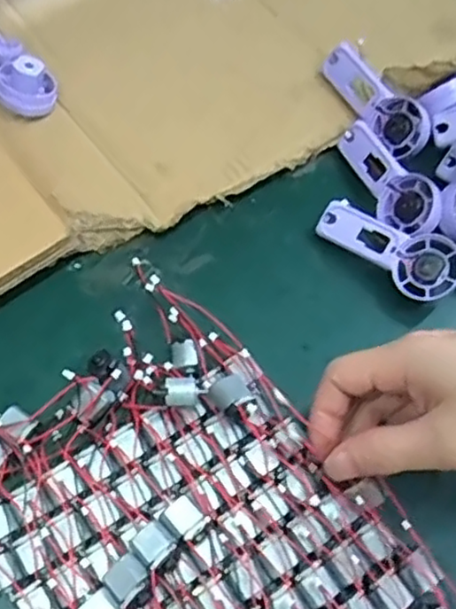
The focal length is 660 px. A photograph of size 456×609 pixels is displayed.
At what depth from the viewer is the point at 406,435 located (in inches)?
11.72

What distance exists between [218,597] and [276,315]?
17.8 centimetres

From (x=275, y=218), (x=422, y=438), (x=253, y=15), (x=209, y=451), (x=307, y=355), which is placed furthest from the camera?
(x=253, y=15)

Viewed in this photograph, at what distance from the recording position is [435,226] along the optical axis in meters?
0.430

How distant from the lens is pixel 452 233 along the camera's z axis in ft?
1.401

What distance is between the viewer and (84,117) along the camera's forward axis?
47.3 cm

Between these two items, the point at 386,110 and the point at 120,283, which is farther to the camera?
the point at 386,110

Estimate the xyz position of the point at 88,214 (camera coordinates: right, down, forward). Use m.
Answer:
(-0.090, -0.056, 0.430)

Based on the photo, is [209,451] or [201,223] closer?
[209,451]

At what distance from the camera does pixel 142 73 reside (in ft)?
1.622

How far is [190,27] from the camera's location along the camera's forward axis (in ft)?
1.686

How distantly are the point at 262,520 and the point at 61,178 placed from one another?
251 millimetres

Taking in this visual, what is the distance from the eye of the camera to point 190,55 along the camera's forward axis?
50.3cm

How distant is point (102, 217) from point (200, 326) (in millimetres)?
102

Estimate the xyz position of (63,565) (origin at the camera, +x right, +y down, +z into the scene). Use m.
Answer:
(-0.084, 0.133, 0.322)

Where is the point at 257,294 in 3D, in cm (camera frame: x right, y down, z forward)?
(1.9, -0.5, 43.2)

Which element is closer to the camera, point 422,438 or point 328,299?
point 422,438

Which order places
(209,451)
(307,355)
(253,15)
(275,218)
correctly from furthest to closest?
(253,15), (275,218), (307,355), (209,451)

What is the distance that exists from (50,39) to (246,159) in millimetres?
181

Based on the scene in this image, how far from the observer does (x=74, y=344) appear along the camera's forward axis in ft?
1.313

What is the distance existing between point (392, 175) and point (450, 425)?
20.3 centimetres

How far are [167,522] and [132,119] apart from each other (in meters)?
0.284

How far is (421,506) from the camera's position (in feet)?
1.200
